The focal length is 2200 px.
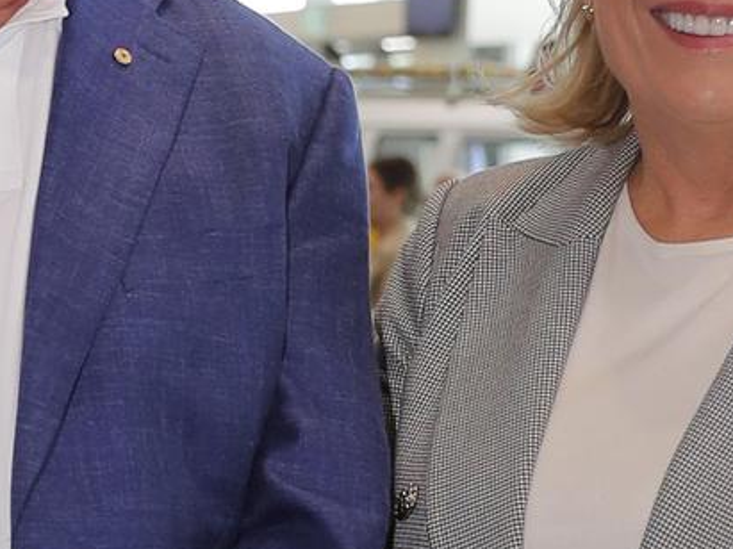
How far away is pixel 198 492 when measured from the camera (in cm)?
189

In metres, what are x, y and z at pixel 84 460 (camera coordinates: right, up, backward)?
(-0.23, -0.15, -1.82)

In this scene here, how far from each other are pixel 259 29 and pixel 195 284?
302mm

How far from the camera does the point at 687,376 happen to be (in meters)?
1.96

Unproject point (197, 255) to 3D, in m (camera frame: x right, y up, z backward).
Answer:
(-0.15, 0.02, -1.90)

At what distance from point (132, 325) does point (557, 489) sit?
0.41 meters

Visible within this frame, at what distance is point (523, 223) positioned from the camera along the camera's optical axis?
7.13ft

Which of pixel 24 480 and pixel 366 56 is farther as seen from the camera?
pixel 366 56

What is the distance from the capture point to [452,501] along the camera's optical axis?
6.57ft

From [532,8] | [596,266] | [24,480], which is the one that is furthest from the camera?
[532,8]

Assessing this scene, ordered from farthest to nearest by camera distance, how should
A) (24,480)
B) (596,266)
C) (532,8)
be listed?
(532,8) → (596,266) → (24,480)

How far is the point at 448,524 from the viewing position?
6.56ft

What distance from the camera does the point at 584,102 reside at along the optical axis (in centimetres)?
225

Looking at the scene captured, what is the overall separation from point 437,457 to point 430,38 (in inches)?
595

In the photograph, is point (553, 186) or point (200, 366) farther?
point (553, 186)

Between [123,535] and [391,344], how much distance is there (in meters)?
0.45

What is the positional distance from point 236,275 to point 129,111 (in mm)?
178

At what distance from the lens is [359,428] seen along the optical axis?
195 centimetres

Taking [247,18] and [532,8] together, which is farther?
[532,8]

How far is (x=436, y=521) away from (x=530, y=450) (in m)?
0.11

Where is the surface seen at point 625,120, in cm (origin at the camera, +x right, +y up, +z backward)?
(26, 16, -225)

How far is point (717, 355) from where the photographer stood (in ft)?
6.43

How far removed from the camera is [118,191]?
6.20 ft
